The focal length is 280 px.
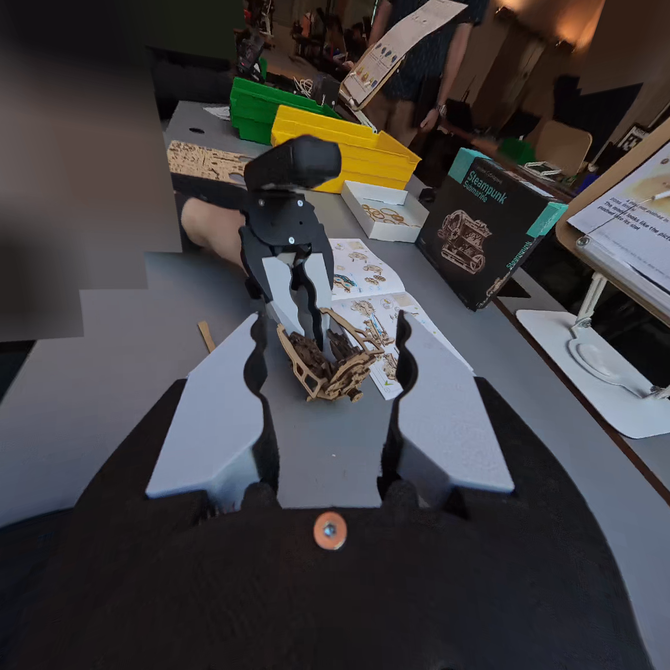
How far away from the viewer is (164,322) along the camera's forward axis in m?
0.283

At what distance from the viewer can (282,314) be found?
264 mm

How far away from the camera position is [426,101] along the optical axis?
1.532 m

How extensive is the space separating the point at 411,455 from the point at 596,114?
230.4 cm

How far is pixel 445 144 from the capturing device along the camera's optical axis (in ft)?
8.303

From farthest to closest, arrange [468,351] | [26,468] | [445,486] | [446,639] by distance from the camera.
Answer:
1. [468,351]
2. [26,468]
3. [445,486]
4. [446,639]

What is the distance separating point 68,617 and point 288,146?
0.756 ft

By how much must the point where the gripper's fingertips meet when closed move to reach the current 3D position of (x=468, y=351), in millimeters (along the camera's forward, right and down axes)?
(224, 180, 35)

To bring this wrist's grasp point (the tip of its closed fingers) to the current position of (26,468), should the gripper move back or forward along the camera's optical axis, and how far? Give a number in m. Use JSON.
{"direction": "forward", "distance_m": 0.026}

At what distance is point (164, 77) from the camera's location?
2.623 feet

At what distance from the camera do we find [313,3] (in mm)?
4898

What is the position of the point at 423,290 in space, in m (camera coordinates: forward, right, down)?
(0.450, 0.141, -0.071)

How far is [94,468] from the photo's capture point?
0.189 meters

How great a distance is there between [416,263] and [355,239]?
4.71 inches

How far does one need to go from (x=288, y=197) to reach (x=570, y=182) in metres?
2.290

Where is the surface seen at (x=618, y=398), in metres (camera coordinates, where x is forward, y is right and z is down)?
(0.387, 0.390, 0.087)

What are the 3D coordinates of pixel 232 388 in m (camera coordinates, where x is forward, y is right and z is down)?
(0.086, -0.031, 0.016)

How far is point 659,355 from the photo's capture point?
0.995 meters

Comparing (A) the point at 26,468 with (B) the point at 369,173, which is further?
(B) the point at 369,173

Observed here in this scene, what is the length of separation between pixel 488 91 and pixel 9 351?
7077 mm

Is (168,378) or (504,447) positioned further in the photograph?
(168,378)

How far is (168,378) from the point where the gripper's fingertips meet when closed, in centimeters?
17.7

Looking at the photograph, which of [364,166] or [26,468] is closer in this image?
[26,468]

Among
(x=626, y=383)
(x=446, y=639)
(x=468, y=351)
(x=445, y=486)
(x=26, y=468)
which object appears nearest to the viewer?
(x=446, y=639)

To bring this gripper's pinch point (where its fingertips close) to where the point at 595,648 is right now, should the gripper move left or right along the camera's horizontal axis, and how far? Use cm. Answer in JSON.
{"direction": "right", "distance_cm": 3.9}

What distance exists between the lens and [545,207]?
1.089ft

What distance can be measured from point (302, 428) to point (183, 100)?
108.7 cm
